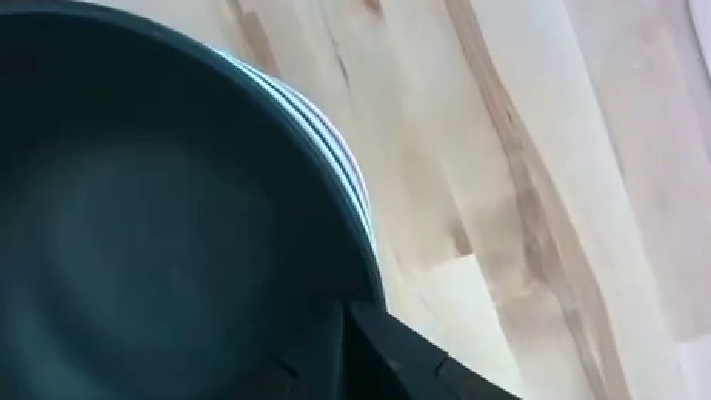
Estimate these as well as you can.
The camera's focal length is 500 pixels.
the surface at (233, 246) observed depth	15.8 cm
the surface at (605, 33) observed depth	28.2 cm
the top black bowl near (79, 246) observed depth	15.6 cm
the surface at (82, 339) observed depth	15.7 cm
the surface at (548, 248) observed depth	29.8 cm
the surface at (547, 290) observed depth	30.2 cm
